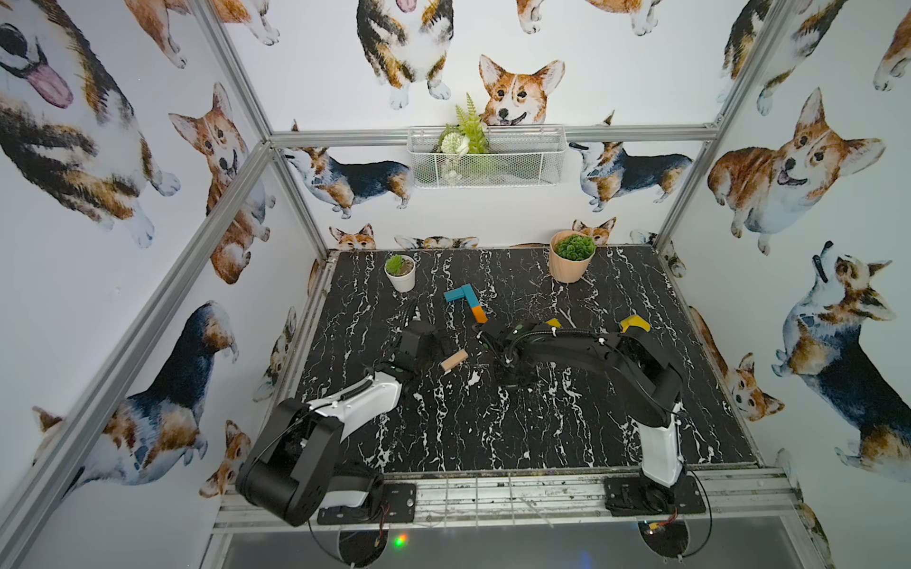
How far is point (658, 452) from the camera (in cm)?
59.4
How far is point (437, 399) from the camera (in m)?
0.90
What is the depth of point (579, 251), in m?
1.07
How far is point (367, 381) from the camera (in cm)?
58.4
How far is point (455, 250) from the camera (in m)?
1.26
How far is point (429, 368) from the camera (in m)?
0.96
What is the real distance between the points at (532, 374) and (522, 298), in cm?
31.9
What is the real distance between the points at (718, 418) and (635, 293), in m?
0.40
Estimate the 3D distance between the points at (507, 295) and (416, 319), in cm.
37.8
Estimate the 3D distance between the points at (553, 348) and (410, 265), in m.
0.62
